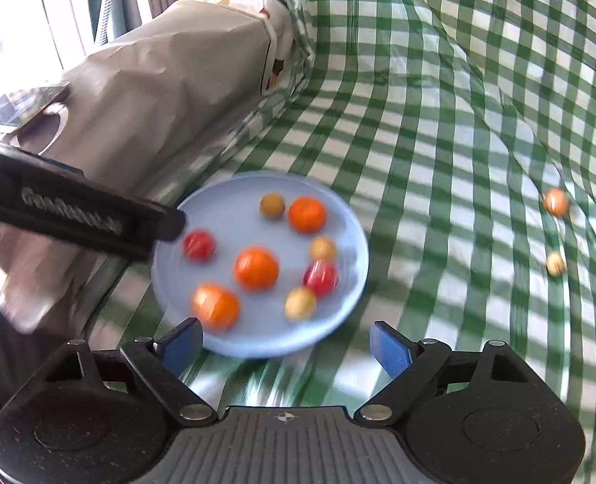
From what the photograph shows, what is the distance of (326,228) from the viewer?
30.4 centimetres

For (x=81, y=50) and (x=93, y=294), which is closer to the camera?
(x=93, y=294)

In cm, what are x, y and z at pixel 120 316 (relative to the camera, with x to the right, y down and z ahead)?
(-16.5, 6.8, 24.3)

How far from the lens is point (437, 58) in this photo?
16.29 inches

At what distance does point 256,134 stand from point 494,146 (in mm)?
363

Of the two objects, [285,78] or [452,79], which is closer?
[452,79]

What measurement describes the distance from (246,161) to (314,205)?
0.448 ft

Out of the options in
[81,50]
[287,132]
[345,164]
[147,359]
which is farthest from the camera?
[81,50]

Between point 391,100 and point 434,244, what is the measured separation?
291 mm

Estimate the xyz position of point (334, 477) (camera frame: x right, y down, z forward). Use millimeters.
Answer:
(6, 39, 39)

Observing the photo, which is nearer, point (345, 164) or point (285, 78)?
point (345, 164)

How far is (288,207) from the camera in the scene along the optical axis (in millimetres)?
322

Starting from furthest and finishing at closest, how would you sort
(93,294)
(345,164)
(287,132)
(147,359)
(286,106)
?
(286,106), (287,132), (345,164), (93,294), (147,359)

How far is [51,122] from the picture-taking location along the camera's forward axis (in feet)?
0.641

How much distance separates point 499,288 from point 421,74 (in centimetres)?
36.6

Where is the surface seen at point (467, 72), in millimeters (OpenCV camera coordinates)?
(280, -281, 388)

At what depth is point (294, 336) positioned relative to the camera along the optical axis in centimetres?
23.3

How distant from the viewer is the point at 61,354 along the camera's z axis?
0.067 meters

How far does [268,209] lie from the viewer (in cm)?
30.9

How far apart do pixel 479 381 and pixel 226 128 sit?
16.29 inches

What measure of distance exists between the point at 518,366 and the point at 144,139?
0.356 metres

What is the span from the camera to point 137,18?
0.576 meters

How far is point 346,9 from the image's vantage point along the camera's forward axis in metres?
0.442
